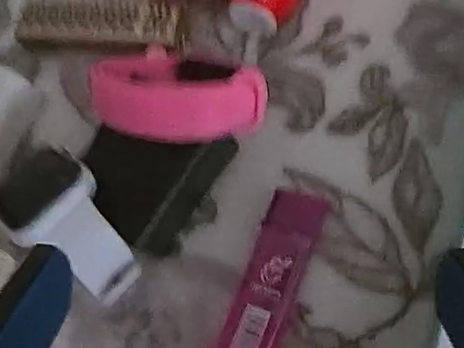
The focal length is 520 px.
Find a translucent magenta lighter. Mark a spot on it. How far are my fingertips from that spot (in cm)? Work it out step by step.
Where the fingertips would meet: pixel (252, 250), depth ≈ 12.9 cm
Translucent magenta lighter: pixel (269, 291), depth ≈ 16.4 cm
Ahead = object depth - fingertip depth = 16.4 - 12.9 = 3.5 cm
Right of the fingertips ≈ 0.6 cm
Down from the fingertips ≈ 2.4 cm
Distance = √(ahead² + right² + down²) = √(3.5² + 0.6² + 2.4²) = 4.3 cm
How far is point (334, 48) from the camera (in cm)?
20.5
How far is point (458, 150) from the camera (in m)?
0.182
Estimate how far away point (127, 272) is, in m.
0.157
